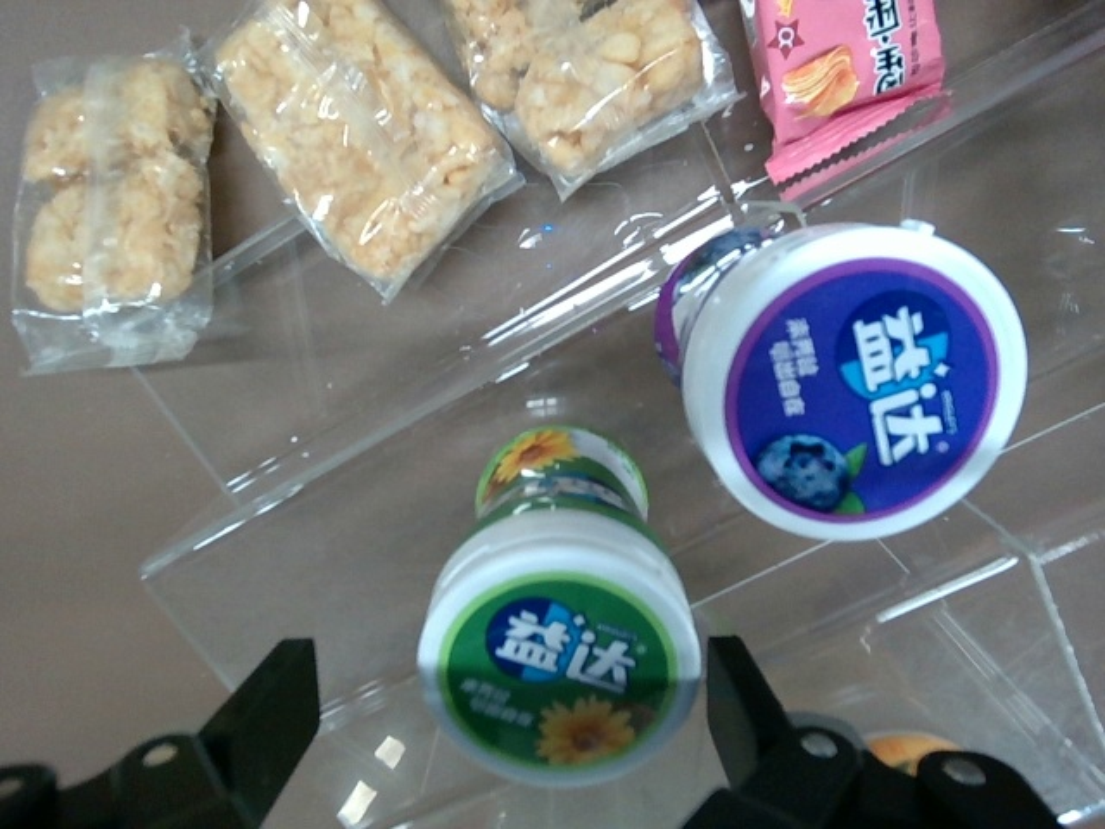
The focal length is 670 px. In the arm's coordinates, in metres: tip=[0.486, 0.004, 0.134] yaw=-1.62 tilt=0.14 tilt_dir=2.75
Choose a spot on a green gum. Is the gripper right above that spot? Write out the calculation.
Green gum: pixel (560, 643)
Spot straight below the gripper: (518, 644)
Gap right in the picture ≈ 0.011 m
Gap up in the picture ≈ 0.019 m
Picture right, in the arm's axes = (cos(yaw), sin(yaw)) = (cos(-1.62), sin(-1.62)) = (-0.049, -0.999)
Picture up, in the arm's axes = (-sin(yaw), cos(yaw)) = (0.999, -0.049)
Move = gap right * picture right + gap up * picture up = 0.011 * (-0.049, -0.999) + 0.019 * (0.999, -0.049) = (0.018, -0.012) m
New position = tip + move = (0.486, 0.004) + (0.018, -0.012) = (0.504, -0.008) m
Distance to move = sqrt(0.018^2 + (-0.012)^2) = 0.022 m
Lined up (within 0.02 m)? 0.022 >= 0.02, so no
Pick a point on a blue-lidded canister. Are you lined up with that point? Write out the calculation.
Blue-lidded canister: pixel (846, 382)
Spot straight below the gripper: (518, 644)
Gap right in the picture ≈ 0.060 m
Gap up in the picture ≈ 0.068 m
Picture right, in the arm's axes = (cos(yaw), sin(yaw)) = (cos(-1.62), sin(-1.62)) = (-0.049, -0.999)
Picture up, in the arm's axes = (-sin(yaw), cos(yaw)) = (0.999, -0.049)
Move = gap right * picture right + gap up * picture up = 0.060 * (-0.049, -0.999) + 0.068 * (0.999, -0.049) = (0.065, -0.063) m
New position = tip + move = (0.486, 0.004) + (0.065, -0.063) = (0.551, -0.059) m
Distance to move = sqrt(0.065^2 + (-0.063)^2) = 0.091 m
Lined up (within 0.02 m)? 0.091 >= 0.02, so no
